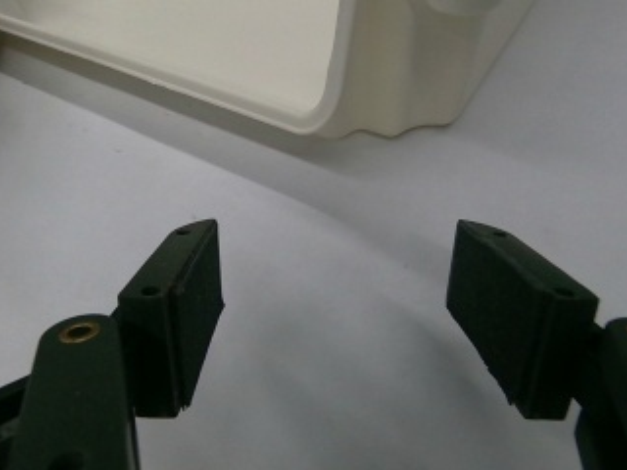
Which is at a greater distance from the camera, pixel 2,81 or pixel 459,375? Pixel 2,81.
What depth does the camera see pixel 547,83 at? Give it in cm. 17.1 centimetres.
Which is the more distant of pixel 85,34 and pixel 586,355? Pixel 85,34.
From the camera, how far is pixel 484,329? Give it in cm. 8.3 centimetres.
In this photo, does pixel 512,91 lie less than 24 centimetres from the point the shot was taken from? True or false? True.
